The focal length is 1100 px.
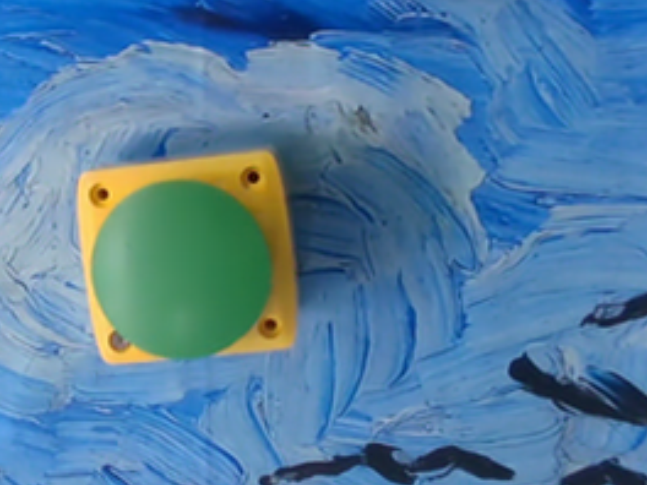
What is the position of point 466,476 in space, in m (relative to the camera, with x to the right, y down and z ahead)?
(0.055, 0.092, 0.448)

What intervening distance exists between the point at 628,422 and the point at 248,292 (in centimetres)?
17.4

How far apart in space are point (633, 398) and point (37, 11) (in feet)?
0.90

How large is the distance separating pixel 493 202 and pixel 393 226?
0.126ft

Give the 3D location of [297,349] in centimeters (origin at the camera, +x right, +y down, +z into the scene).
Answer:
(-1.0, 4.2, 44.1)

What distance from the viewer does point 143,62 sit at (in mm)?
428

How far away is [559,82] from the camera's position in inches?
16.98

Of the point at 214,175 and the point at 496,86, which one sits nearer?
the point at 214,175

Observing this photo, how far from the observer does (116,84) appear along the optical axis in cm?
42.8

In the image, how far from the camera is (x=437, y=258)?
0.44m

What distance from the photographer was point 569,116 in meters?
0.43

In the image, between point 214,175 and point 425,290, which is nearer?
point 214,175

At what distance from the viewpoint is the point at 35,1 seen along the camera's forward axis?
0.42 metres

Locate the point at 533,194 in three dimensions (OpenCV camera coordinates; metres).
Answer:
(0.078, -0.018, 0.436)

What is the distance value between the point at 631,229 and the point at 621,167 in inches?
0.92

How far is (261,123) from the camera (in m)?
0.43

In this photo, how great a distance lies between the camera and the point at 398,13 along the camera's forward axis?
42.6cm

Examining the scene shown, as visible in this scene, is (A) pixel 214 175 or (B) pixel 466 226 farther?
(B) pixel 466 226

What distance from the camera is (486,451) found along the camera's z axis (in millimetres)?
447

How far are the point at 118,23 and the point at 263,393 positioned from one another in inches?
6.18

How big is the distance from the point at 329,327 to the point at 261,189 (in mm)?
90
